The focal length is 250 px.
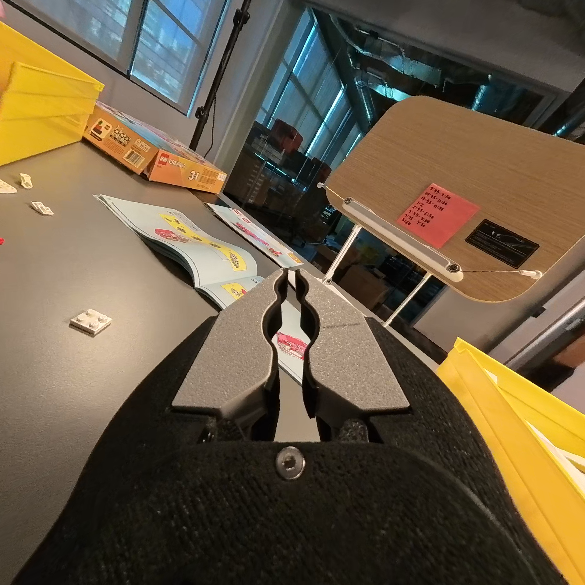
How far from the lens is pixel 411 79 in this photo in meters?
3.38

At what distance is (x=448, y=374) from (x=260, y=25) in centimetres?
394.8

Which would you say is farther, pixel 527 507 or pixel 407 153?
pixel 407 153

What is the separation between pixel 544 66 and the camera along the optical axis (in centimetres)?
189.8

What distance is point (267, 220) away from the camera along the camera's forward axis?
4.22 metres

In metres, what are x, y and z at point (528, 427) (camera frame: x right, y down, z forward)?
(0.161, 0.092, 0.168)

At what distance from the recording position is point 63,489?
0.332 feet

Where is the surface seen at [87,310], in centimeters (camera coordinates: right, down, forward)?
(-14.4, 1.3, 17.2)

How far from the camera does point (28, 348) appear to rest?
0.14 m

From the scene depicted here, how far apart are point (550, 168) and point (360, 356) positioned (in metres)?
0.44

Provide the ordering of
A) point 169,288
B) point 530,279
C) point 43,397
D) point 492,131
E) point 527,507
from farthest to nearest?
point 492,131, point 530,279, point 169,288, point 527,507, point 43,397

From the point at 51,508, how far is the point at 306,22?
5160 mm

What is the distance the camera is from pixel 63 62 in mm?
384

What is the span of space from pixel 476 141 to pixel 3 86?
0.72 meters

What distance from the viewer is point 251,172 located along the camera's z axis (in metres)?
3.70

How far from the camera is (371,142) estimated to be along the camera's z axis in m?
0.44

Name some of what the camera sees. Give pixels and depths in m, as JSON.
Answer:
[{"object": "open booklet", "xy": [189, 246], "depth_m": 0.295}, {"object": "orange box", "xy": [152, 152], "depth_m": 0.434}]

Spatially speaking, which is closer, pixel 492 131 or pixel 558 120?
pixel 492 131
